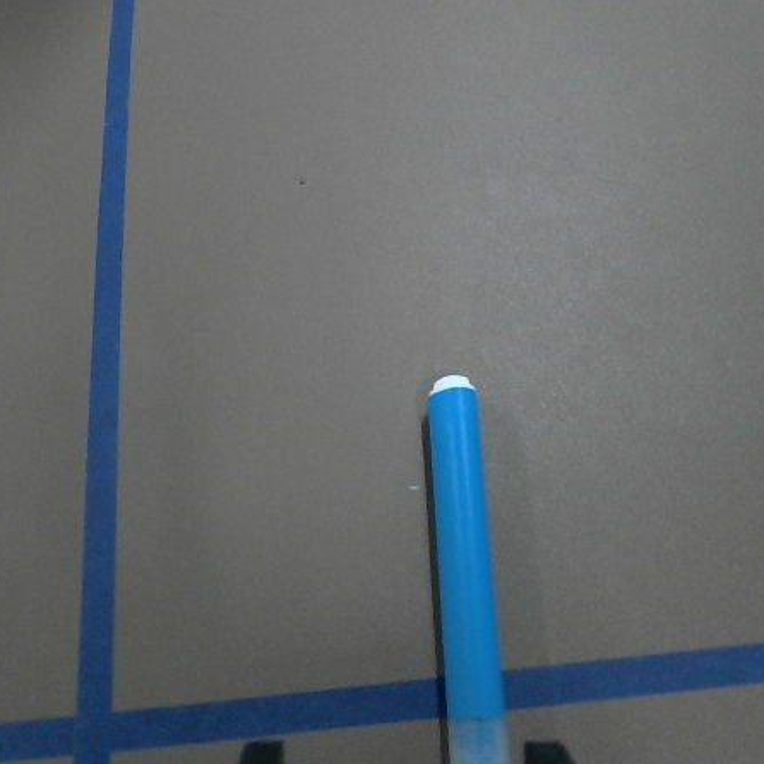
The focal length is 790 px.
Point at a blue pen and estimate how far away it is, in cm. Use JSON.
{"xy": [477, 737], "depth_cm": 20.0}
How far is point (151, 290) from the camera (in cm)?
28.5
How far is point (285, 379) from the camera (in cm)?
26.4
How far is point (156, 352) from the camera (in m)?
0.273
